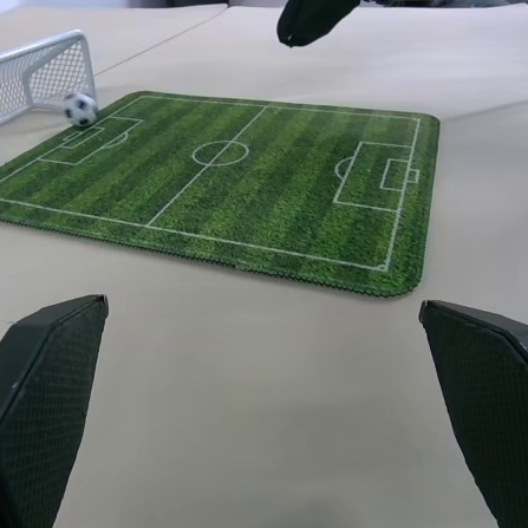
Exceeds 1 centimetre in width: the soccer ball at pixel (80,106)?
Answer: yes
